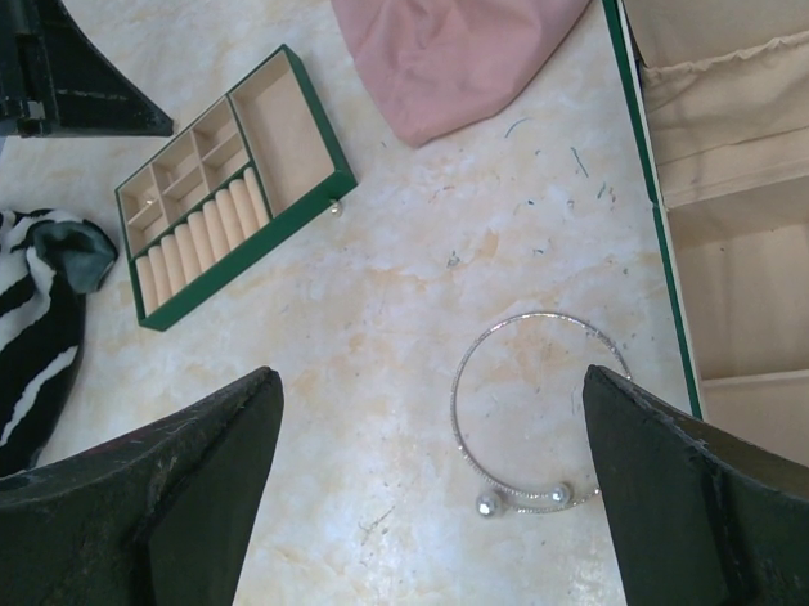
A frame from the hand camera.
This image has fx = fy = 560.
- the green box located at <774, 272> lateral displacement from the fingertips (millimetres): right: 169
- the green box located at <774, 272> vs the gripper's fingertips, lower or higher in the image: higher
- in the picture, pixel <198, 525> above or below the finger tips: below
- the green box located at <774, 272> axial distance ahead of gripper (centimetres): 11.0
